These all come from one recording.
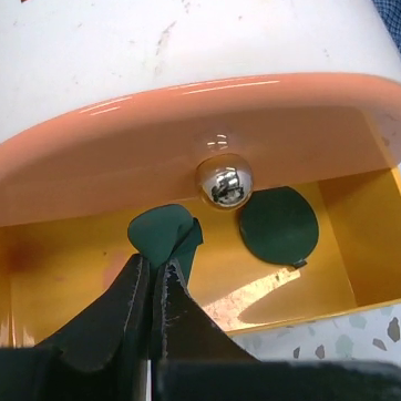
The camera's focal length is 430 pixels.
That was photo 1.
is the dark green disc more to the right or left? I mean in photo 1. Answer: Right.
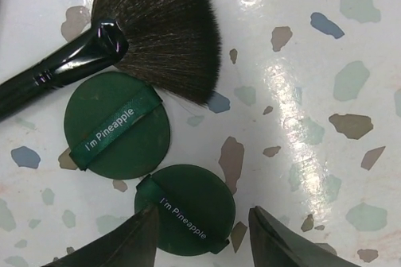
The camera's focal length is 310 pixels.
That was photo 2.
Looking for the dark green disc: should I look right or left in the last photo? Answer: Left.
